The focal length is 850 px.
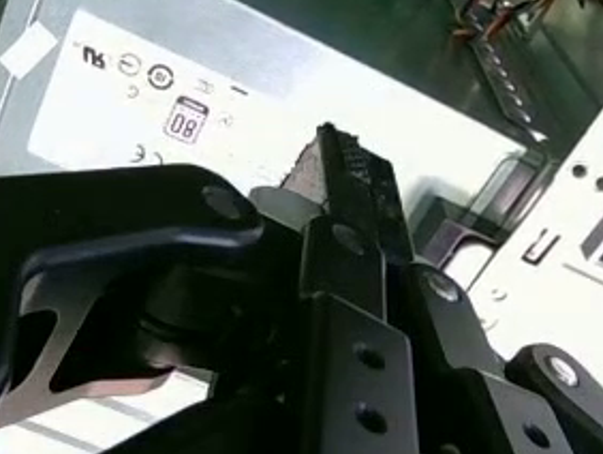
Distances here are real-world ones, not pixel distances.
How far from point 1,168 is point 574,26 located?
0.19 meters

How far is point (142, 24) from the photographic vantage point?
0.672 ft

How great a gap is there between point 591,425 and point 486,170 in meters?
0.12

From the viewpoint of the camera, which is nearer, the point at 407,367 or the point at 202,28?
the point at 407,367

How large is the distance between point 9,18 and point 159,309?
12.6 centimetres

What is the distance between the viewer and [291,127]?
21.8cm

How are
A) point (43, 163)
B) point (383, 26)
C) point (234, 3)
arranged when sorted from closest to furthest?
1. point (234, 3)
2. point (43, 163)
3. point (383, 26)

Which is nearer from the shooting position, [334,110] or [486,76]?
[334,110]

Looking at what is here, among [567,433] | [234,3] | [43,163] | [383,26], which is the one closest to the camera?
[567,433]

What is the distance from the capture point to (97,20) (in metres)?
0.20

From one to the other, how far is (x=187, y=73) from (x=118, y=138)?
26 mm

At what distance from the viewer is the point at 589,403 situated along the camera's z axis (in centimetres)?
10.8

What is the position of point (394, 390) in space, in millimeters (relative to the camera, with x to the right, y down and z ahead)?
(10, 17, 88)

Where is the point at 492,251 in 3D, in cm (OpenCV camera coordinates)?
(5.0, 0.6, 22.3)

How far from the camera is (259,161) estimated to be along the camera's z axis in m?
0.22

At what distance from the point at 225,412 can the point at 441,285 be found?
1.94 inches

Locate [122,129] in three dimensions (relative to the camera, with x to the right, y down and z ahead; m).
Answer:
(-0.046, -0.025, 0.219)

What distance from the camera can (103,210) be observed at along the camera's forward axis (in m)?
0.10

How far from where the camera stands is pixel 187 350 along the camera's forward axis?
109 millimetres

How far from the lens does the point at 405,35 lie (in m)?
0.25

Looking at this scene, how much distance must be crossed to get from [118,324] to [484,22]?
9.12 inches

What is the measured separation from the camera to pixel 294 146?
0.724 ft

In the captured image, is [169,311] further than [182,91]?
No
